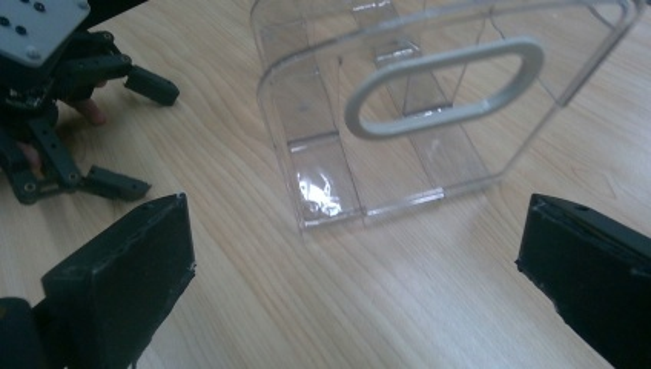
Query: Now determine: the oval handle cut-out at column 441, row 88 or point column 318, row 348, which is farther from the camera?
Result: The oval handle cut-out at column 441, row 88
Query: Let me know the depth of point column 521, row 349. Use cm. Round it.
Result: About 19 centimeters
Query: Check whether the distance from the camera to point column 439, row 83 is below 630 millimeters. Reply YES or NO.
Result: YES
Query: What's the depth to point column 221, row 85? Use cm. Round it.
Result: About 31 centimeters
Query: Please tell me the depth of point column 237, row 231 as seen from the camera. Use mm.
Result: About 236 millimeters
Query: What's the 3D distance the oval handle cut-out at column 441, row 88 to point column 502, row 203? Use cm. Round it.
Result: About 11 centimeters
